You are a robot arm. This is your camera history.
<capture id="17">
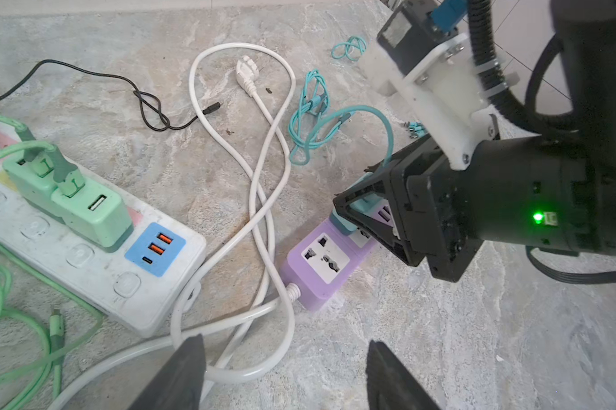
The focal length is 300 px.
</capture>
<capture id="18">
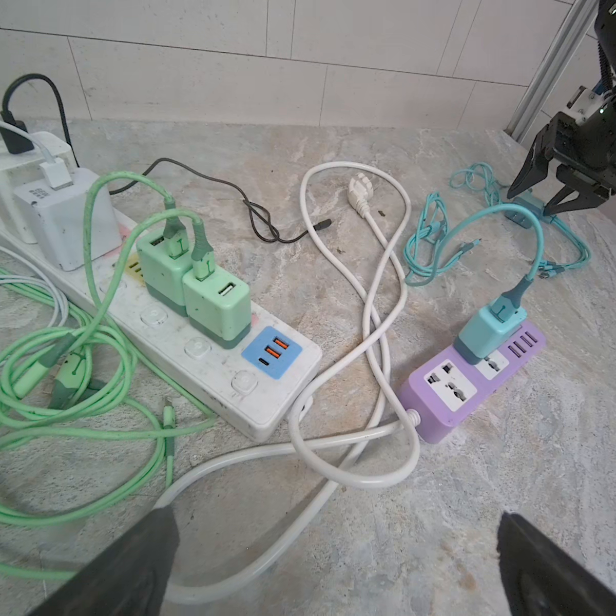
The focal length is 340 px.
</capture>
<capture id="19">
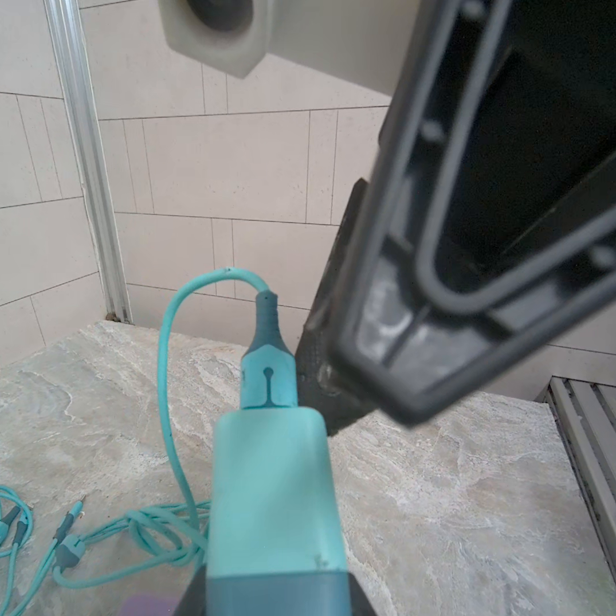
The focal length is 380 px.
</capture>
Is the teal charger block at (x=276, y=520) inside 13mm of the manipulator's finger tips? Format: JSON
{"answer": false}
